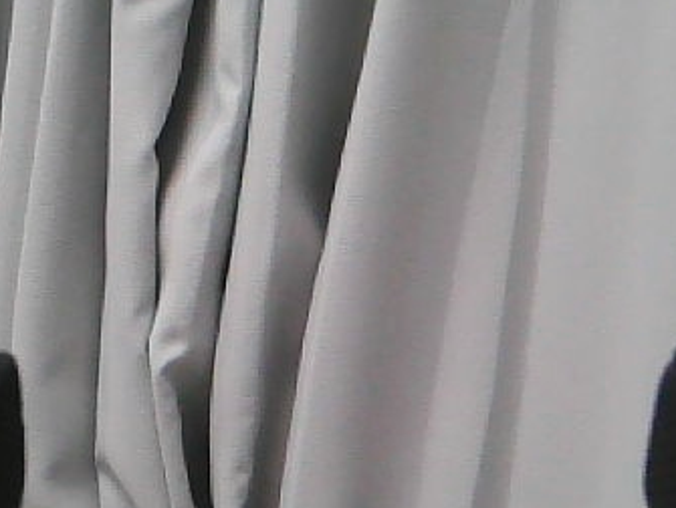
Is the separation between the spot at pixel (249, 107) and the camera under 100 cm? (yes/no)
Yes
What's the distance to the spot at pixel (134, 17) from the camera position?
57.6 cm
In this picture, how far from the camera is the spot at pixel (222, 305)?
58.5 cm
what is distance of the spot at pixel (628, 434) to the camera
54.9 cm
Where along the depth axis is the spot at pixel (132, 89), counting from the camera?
57.9 cm
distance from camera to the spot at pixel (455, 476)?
59.0 cm
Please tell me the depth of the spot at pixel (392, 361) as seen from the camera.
58.4 cm
